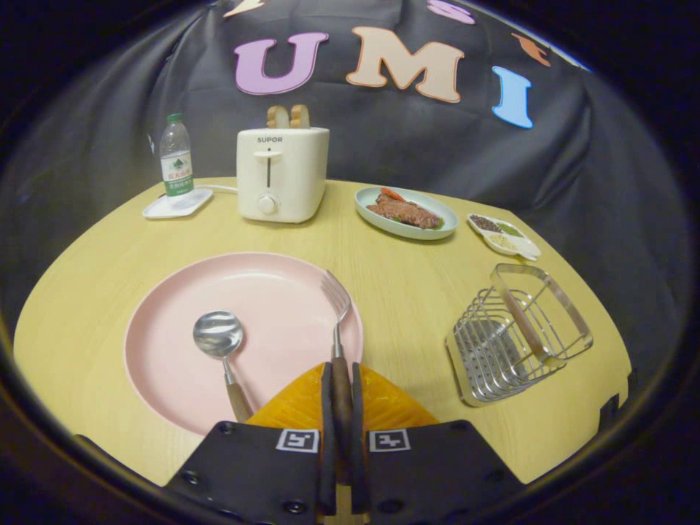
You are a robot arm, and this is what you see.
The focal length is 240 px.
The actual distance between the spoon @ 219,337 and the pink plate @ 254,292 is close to 7 centimetres.
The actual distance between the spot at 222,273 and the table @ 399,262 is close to 23 centimetres.
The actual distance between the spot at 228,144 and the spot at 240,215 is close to 47 centimetres.
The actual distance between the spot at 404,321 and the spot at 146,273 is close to 32 centimetres.
